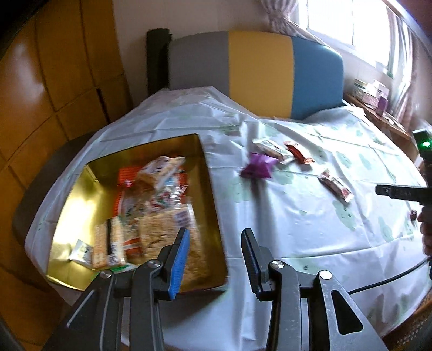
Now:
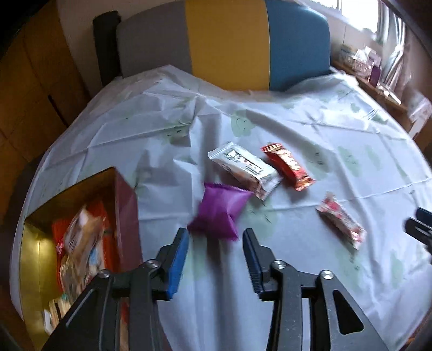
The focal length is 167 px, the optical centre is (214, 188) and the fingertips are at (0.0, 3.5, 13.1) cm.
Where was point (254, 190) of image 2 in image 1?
[279, 159]
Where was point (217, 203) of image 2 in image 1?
[261, 159]
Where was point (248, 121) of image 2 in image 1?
[275, 129]
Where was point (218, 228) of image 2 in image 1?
[260, 172]
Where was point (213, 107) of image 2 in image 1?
[253, 118]
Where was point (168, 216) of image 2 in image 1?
[228, 167]
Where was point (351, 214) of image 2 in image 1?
[341, 182]
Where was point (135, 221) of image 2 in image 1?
[206, 167]
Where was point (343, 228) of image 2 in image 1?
[336, 188]
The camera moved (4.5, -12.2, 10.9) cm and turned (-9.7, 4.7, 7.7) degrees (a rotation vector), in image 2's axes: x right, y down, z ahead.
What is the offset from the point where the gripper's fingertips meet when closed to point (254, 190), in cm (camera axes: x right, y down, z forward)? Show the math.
Match in image 1: (279, 159)
Lens distortion: small
With the camera's turn undone = (279, 159) rotated by (9.7, -4.7, -7.7) degrees = (260, 122)
Parallax in y = 122 − 190 = -68 px
Pixels from centre = 122 − 188 = -66 px
Depth = (focal length × move down − pixels from centre × move ahead) / parallax = (167 × (-12.2) − (-66) × 10.9) / (-68) = (-2037.4 − (-719.4)) / (-68) = -1318 / (-68) = 19.4 cm
Right of the camera = (x − centre x) × depth / focal length = (254 − 214) × 19.4 / 167 = 4.6 cm
Down from the camera = (y − centre y) × depth / focal length = (190 − 188) × 19.4 / 167 = 0.2 cm
From the fingertips = (right, down, depth) − fingertips = (4.6, 0.2, 19.4) − (0.0, 3.5, 13.1) = (4.6, -3.3, 6.3) cm
Between the fingers? no
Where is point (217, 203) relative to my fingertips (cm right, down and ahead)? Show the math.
Match in image 1: (261, 159)
Lens distortion: small
With the camera's turn undone = (261, 159) rotated by (9.7, -4.7, -7.7) degrees = (242, 124)
Parallax in y = 124 − 203 = -79 px
Pixels from centre = 124 − 188 = -64 px
Depth = (focal length × move down − pixels from centre × move ahead) / parallax = (167 × (-12.2) − (-64) × 10.9) / (-79) = (-2037.4 − (-697.6)) / (-79) = -1339.8 / (-79) = 17.0 cm
Right of the camera = (x − centre x) × depth / focal length = (217 − 214) × 17.0 / 167 = 0.3 cm
Down from the camera = (y − centre y) × depth / focal length = (203 − 188) × 17.0 / 167 = 1.5 cm
From the fingertips = (right, down, depth) − fingertips = (0.3, 1.5, 17.0) − (0.0, 3.5, 13.1) = (0.3, -2.0, 3.9) cm
Between the fingers? no
